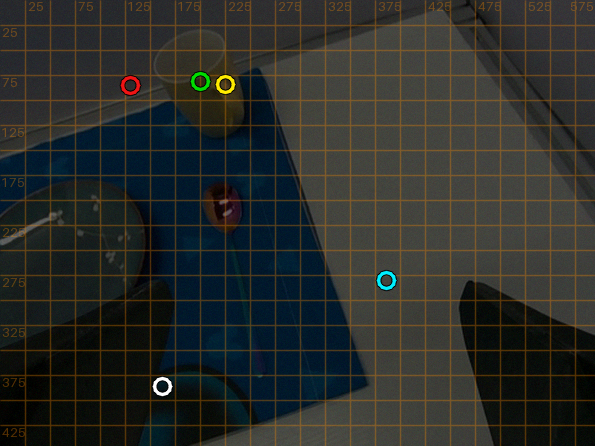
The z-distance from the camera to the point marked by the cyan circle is forty-four centimetres.
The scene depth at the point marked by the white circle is forty-three centimetres.
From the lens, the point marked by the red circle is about sixty-six centimetres away.
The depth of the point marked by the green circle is forty-nine centimetres.
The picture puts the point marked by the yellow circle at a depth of fifty centimetres.
